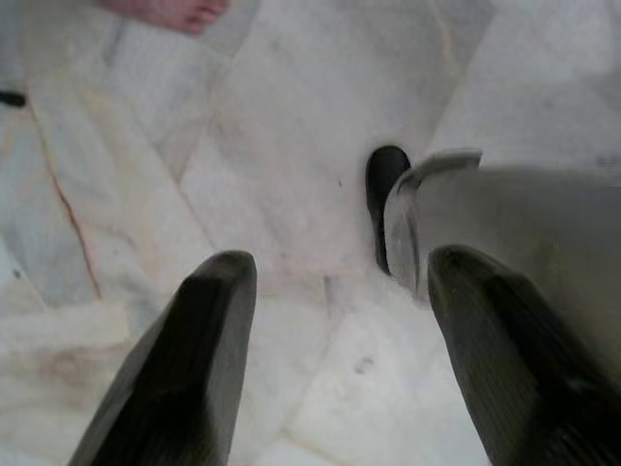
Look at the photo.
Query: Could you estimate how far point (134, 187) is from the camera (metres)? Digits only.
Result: 0.654
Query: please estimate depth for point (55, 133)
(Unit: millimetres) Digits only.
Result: 661
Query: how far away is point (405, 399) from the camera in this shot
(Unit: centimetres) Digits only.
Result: 65.6
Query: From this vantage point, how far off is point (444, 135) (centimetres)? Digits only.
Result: 59.5
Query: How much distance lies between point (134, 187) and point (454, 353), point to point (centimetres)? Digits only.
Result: 66.1
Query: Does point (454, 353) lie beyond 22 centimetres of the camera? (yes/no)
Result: no
